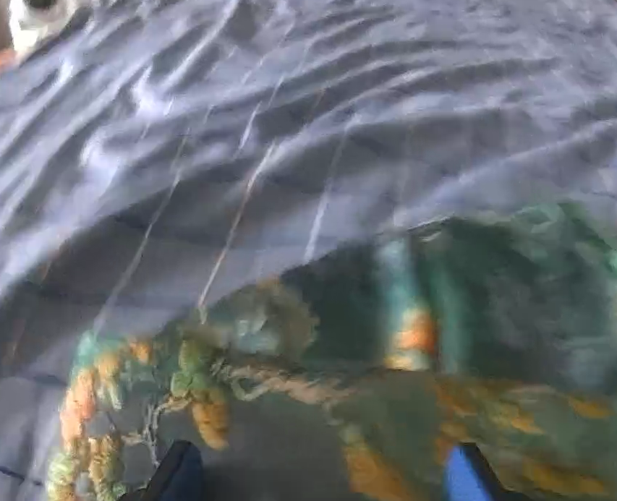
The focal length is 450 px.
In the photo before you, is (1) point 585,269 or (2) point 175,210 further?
(2) point 175,210

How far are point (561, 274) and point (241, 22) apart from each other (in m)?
0.71

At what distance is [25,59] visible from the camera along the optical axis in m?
0.71

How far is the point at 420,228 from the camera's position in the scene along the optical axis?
21.6cm

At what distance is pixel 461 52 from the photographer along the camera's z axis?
596mm

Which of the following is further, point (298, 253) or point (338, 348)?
point (298, 253)

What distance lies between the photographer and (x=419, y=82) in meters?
0.45

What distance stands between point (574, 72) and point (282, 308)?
67.4 cm

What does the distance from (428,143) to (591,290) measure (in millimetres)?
177

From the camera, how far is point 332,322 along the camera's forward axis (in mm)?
174

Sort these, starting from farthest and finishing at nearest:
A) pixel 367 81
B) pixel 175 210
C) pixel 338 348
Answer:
1. pixel 367 81
2. pixel 175 210
3. pixel 338 348

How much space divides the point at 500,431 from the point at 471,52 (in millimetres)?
632

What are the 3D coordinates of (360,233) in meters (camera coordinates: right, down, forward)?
(0.030, -0.010, 0.257)

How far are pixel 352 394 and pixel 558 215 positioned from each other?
17.6 cm

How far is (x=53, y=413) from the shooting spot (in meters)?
0.17

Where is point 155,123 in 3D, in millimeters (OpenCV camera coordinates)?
(-136, -118, 376)

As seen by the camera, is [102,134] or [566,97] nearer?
[102,134]

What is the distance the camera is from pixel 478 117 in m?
0.38

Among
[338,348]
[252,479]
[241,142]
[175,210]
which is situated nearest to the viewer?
[252,479]

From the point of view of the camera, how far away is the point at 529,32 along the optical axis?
2.591ft

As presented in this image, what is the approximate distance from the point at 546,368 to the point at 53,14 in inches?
76.02

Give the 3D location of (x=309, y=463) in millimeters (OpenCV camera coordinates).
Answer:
(0, 67, 129)

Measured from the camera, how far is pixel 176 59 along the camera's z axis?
54.2cm
